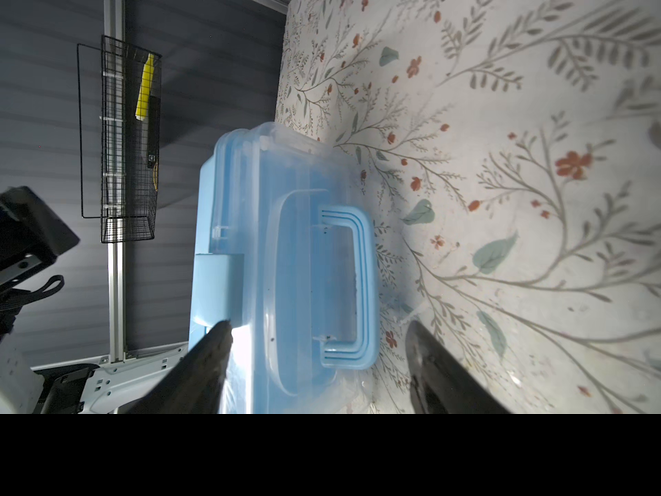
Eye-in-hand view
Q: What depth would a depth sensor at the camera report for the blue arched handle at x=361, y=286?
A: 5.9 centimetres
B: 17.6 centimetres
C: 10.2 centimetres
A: B
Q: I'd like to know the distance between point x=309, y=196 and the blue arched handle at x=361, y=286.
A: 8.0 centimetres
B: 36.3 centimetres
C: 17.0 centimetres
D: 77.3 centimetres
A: A
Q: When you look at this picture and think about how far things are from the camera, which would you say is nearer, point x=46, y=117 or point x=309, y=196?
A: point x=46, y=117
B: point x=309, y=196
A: B
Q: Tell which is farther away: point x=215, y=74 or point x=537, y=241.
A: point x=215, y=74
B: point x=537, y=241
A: A
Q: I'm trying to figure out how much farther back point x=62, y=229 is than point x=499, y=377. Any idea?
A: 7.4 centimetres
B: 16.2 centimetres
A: A
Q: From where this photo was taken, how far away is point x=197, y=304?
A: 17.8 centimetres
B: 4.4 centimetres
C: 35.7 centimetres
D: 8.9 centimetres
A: A
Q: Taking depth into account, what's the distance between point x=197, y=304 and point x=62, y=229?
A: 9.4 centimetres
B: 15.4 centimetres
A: B
